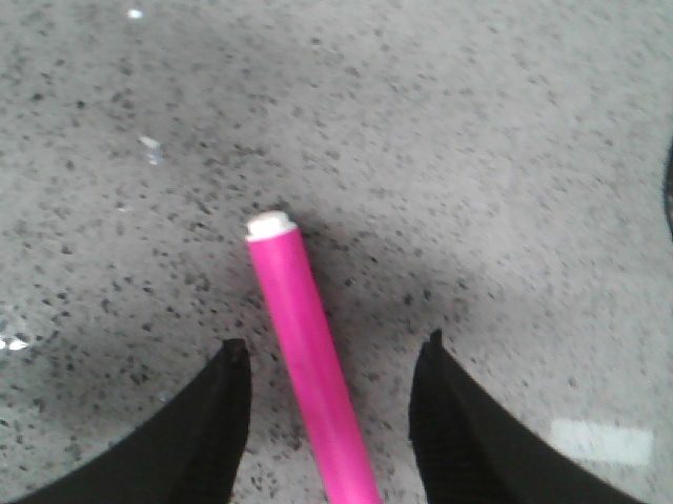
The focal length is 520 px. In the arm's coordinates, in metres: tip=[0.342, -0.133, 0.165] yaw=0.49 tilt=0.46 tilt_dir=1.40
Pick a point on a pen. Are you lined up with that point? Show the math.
Pen: at (304, 345)
Where the gripper would land: (293, 342)
Offset right in the picture ≈ 0.003 m
Offset up in the picture ≈ -0.001 m
Picture right, in the arm's axes = (cos(yaw), sin(yaw)) = (cos(0.49), sin(0.49)) = (0.882, 0.471)
Picture up, in the arm's axes = (-sin(yaw), cos(yaw)) = (-0.471, 0.882)
Move = offset right × picture right + offset up × picture up = 0.003 × (0.882, 0.471) + (-0.001) × (-0.471, 0.882) = (0.003, 0.001) m
Target = tip + move = (0.342, -0.133) + (0.003, 0.001) = (0.345, -0.132) m
Length of the move = √(0.003² + 0.001²) = 0.003 m
Lined up (within 0.02 m)? 0.003 < 0.02, so yes
